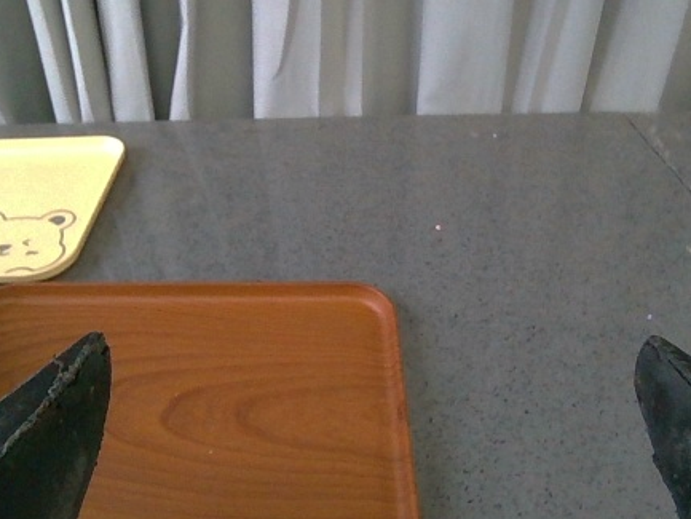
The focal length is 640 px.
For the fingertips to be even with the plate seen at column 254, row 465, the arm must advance 16 centimetres.
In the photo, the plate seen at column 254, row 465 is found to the left of the gripper.
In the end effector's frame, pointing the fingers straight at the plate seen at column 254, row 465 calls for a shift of 5 centimetres left and 23 centimetres down.
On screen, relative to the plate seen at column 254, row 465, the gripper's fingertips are higher.
